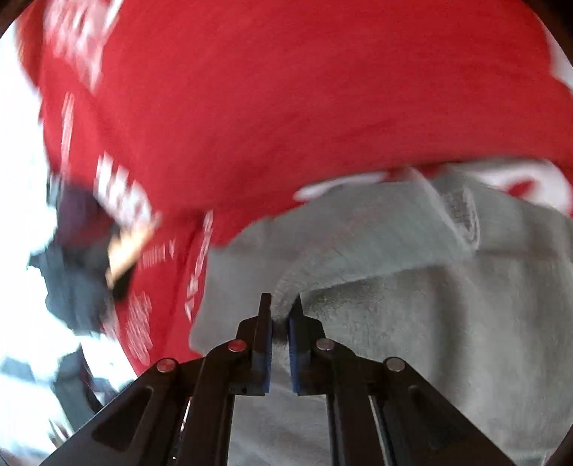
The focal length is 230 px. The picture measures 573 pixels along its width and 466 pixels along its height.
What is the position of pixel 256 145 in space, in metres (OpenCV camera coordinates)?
(-0.026, -0.079, 0.197)

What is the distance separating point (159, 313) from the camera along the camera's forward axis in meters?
0.453

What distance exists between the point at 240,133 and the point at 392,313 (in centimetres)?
19.4

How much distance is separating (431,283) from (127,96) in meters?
0.363

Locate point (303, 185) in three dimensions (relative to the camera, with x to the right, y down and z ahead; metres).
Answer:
(0.019, -0.053, 0.252)

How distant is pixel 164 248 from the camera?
0.534m

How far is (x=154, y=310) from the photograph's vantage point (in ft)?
1.532

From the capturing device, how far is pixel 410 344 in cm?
13.5

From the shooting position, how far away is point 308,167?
8.29 inches

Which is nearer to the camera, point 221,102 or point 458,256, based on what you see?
point 458,256

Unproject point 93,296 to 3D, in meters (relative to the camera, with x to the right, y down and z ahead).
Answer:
(-0.708, 0.227, 0.602)

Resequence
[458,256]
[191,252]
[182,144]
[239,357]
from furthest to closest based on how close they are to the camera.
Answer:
[191,252], [182,144], [458,256], [239,357]

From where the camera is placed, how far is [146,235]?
24.78 inches

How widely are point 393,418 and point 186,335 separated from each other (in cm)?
38.3

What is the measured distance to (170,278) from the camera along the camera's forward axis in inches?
18.60

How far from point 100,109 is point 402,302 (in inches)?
18.74

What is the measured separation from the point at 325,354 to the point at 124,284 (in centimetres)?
79.8

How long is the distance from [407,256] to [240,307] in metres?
0.187

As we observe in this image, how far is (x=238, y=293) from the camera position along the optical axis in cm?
26.4

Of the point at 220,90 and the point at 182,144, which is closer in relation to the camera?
the point at 220,90

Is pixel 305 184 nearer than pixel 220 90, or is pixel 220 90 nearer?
pixel 220 90

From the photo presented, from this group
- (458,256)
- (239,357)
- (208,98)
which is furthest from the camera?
(208,98)

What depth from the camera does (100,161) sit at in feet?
1.271
